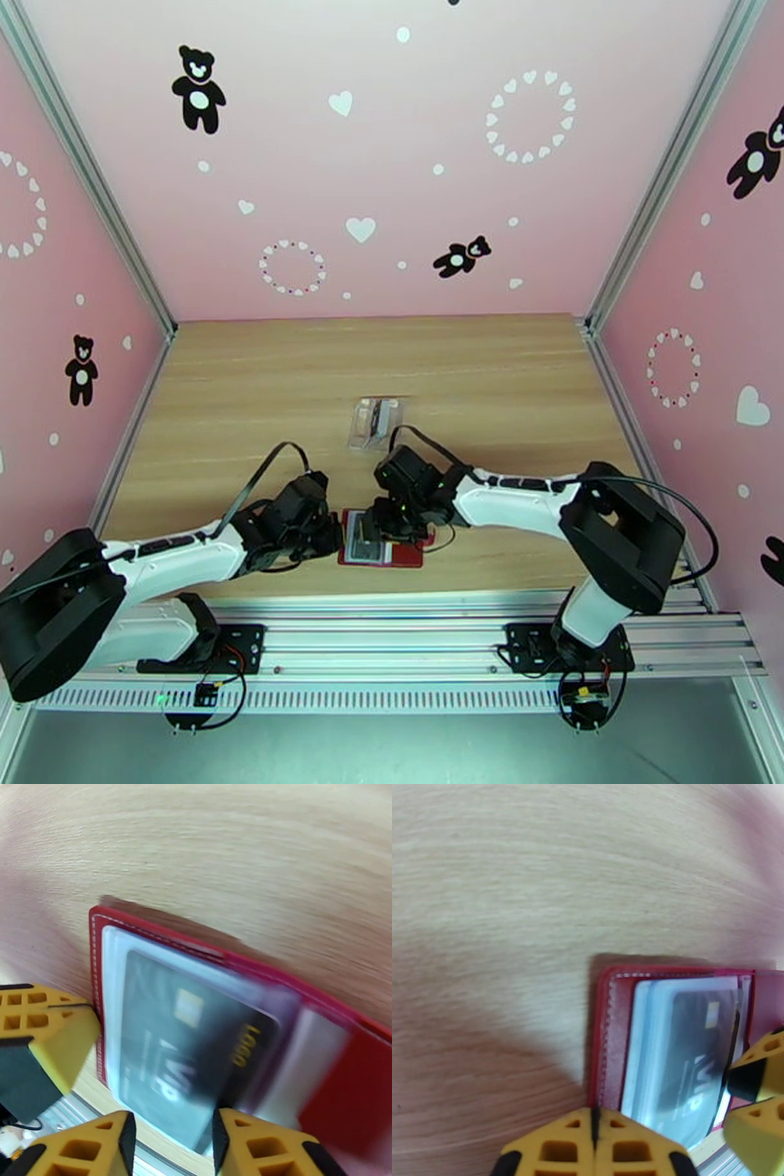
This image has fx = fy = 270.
fingertip aim correction toward the card holder near column 380, row 1074 (mm; use signs: + is left and down)	-60, -35
distance camera to the card holder near column 380, row 1074 (mm)	58
